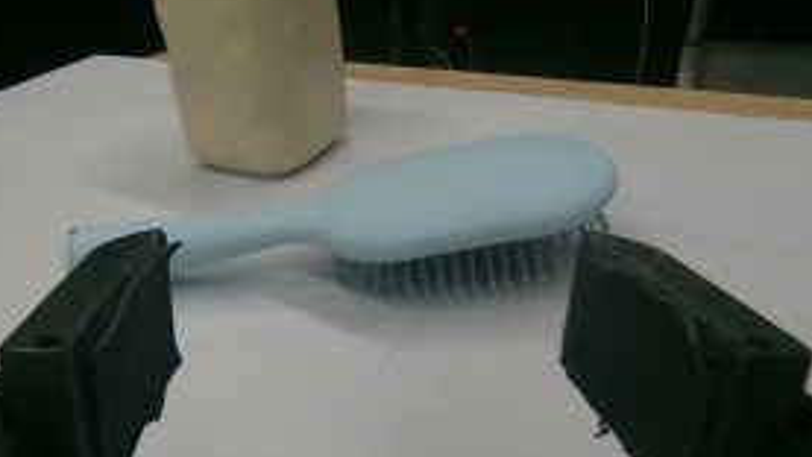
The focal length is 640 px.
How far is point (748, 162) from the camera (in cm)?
31.4
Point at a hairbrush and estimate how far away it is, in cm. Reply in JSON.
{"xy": [388, 221], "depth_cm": 23.3}
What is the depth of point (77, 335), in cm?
7.0
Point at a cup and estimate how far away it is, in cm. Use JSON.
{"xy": [250, 62], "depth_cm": 31.9}
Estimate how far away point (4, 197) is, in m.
0.380
